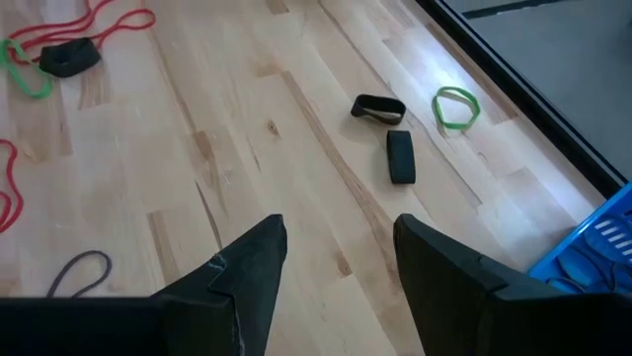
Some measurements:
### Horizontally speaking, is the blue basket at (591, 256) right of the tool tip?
yes

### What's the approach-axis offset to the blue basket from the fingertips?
14.2 centimetres from the fingertips.

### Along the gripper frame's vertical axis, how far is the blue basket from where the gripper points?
Nudge it 11.0 centimetres down.

